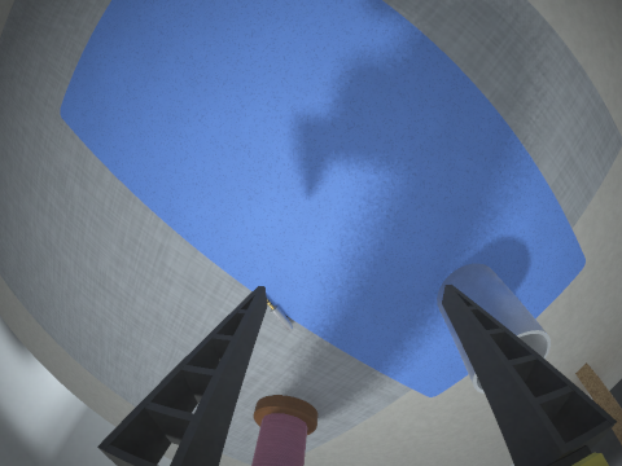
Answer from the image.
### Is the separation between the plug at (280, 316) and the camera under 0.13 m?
nope

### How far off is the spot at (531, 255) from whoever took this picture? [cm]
21.5 cm

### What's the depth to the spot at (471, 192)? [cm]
20.3 cm

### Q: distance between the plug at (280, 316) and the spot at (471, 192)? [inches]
8.1 in

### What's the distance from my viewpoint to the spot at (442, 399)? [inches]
62.2 in

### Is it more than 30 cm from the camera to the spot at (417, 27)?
nope

